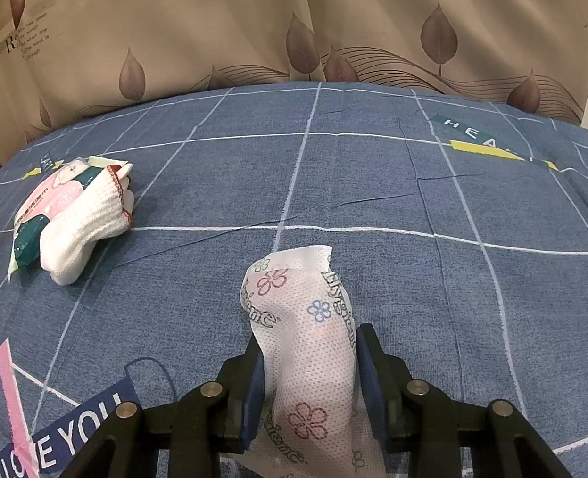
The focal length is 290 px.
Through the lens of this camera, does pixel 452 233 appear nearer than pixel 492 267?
No

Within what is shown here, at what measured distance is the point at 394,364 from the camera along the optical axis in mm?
83

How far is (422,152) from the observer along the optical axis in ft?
0.723

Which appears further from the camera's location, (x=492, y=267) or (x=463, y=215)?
(x=463, y=215)

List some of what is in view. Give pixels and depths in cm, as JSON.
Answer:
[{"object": "white sock", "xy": [88, 228], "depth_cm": 14.3}]

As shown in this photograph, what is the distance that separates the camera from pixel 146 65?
341mm

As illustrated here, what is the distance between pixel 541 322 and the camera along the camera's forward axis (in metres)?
0.108

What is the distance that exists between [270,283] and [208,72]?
0.378 m

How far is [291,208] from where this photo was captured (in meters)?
0.181

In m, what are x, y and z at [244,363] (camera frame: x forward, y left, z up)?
(0.088, 0.017, -0.040)

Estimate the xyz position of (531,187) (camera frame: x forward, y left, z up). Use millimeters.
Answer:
(184, -201, 49)

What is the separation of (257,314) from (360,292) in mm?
56

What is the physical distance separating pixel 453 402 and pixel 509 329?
79 millimetres

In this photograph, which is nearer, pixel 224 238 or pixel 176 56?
pixel 224 238

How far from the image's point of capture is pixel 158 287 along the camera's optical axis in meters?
0.148

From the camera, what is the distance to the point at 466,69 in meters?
0.301

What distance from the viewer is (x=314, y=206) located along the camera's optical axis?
180 mm

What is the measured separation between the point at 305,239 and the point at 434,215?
0.084 m
